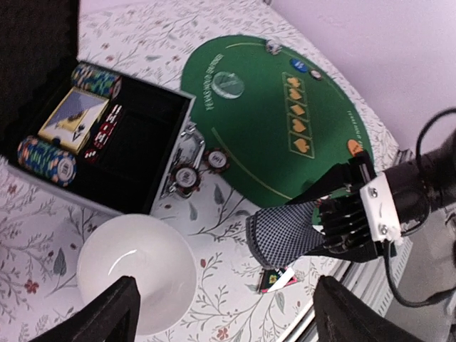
If the gripper is at the image centre, which way, left or right, must it move in the image to reach the black case seen at x=38, y=42?
Left
If air were blown at the white bowl seen at x=138, y=246 from the photo's middle outward, which way would the white bowl seen at x=138, y=246 be pushed, left or right?
Left
